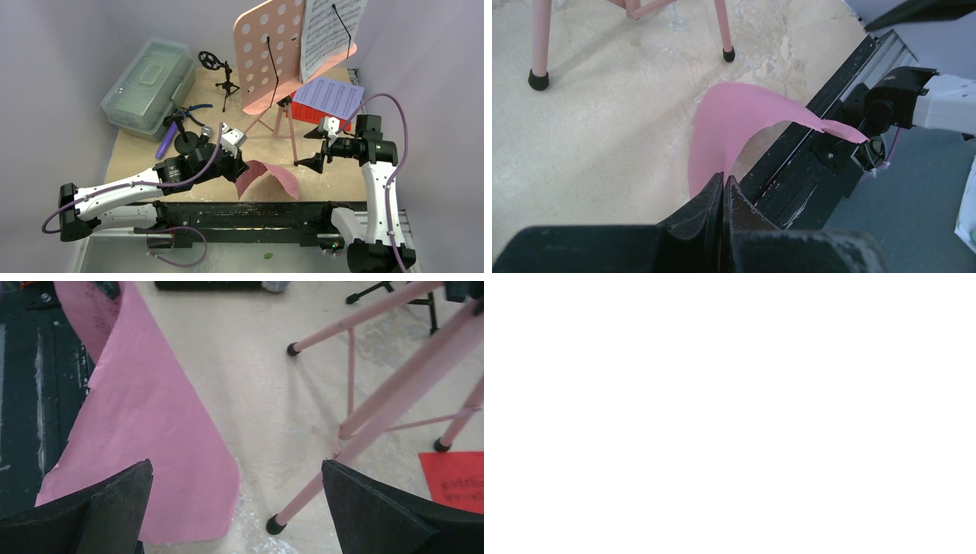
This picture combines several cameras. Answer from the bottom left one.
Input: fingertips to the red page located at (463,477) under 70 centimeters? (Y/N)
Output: Y
